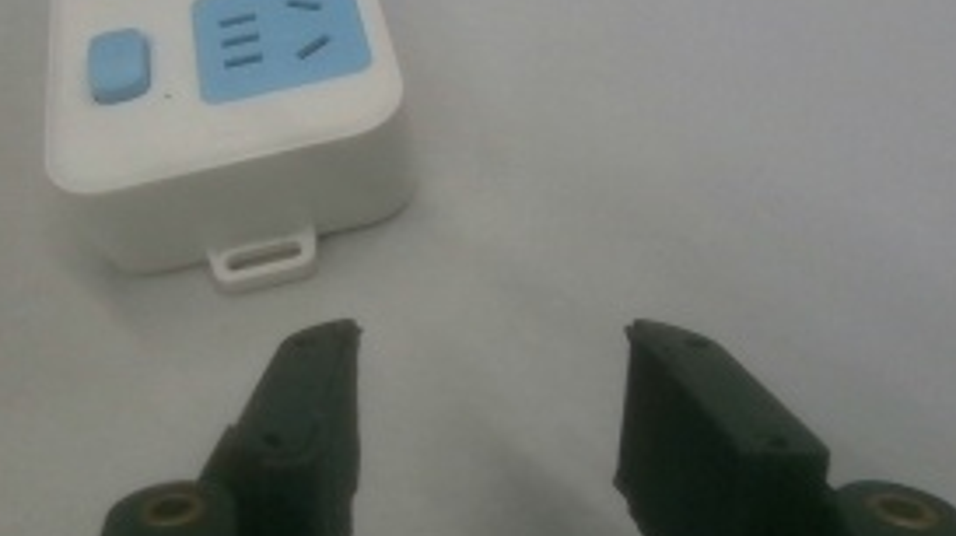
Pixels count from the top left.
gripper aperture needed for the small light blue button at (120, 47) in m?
0.012
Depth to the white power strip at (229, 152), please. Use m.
0.141
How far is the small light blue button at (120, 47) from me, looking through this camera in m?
0.155
